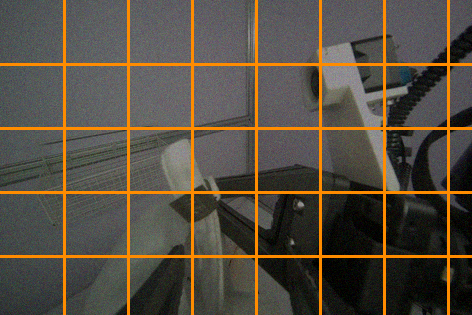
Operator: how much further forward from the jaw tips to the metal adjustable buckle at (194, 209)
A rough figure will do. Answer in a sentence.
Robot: In the gripper's forward direction, the gap from the tips to the metal adjustable buckle at (194, 209) measures 7 mm.
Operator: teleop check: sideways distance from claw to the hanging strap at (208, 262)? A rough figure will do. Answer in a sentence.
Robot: Compared with the fingertips, the hanging strap at (208, 262) sits off to the side by 15 mm to the left.
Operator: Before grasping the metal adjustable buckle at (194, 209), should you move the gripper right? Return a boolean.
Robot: false
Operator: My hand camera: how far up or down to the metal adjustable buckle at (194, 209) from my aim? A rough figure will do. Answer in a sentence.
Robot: Measured in the wrist cam image, the metal adjustable buckle at (194, 209)'s vertical distance from the end effector's aim line is 24 mm up.
